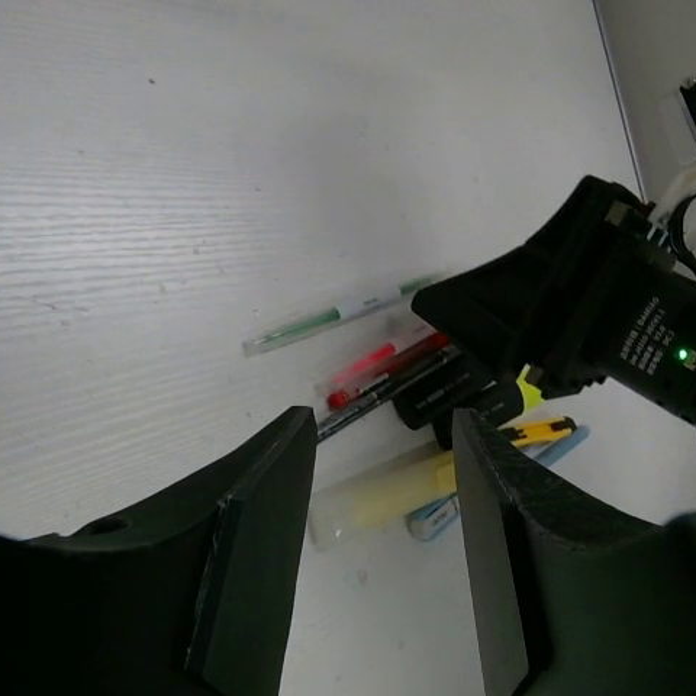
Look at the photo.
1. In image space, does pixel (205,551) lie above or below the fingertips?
below
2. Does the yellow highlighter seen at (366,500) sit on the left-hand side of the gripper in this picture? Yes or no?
yes
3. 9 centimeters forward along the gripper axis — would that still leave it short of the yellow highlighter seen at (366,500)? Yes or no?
no
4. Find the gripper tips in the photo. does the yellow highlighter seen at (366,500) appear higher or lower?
lower
